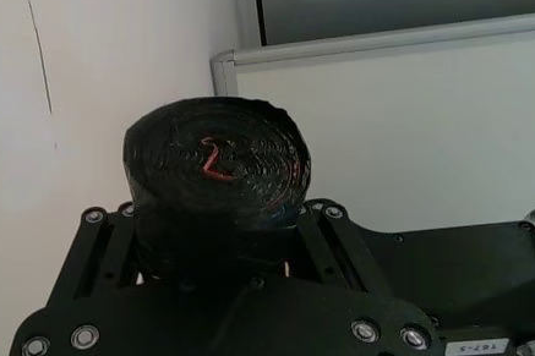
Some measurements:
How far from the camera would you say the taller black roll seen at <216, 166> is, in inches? 5.0 in.
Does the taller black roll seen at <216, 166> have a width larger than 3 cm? yes
